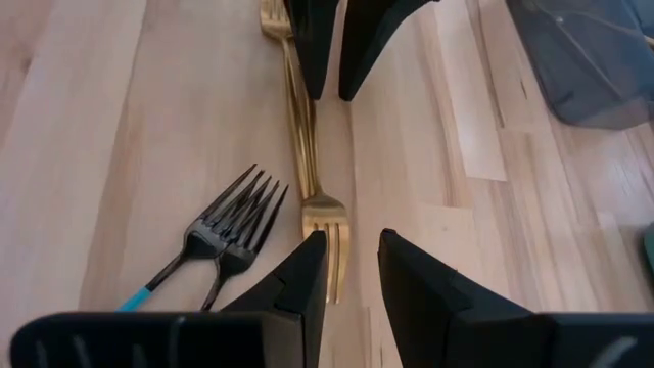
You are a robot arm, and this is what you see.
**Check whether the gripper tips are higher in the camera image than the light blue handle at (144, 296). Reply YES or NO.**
YES.

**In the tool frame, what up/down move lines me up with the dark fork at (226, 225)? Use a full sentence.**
In the tool frame, the vertical correction needed to align with the dark fork at (226, 225) is 2.6 centimetres down.

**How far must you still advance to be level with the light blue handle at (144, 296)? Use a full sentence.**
The remaining forward travel before the fingers are even with the light blue handle at (144, 296) is 2.7 centimetres.

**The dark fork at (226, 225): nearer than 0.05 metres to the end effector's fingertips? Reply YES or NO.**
NO

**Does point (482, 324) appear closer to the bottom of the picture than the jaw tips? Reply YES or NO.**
YES.

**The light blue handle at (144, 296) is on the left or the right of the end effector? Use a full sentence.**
Relative to my fingers, the light blue handle at (144, 296) is on my left.

